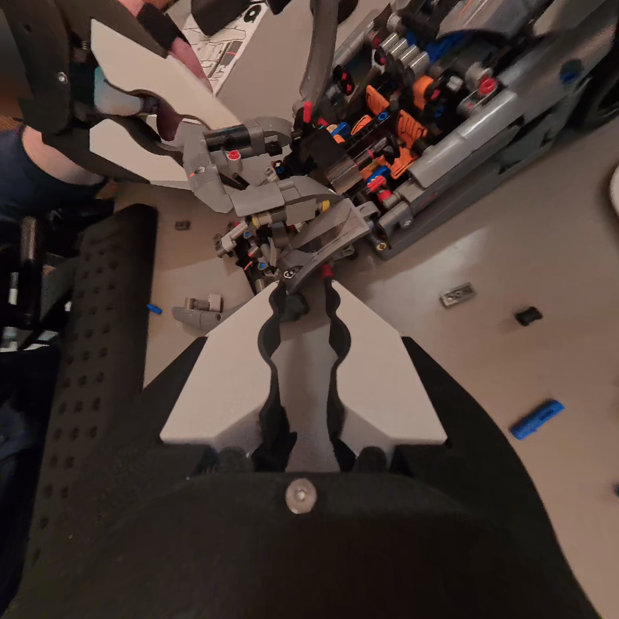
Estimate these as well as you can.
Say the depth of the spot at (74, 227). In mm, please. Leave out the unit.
301

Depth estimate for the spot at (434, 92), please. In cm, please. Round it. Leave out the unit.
13

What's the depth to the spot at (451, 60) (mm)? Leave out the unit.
122

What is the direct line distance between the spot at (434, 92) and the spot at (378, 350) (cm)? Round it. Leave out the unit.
12

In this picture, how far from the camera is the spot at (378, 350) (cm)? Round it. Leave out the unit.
9

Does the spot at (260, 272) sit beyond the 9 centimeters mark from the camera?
yes

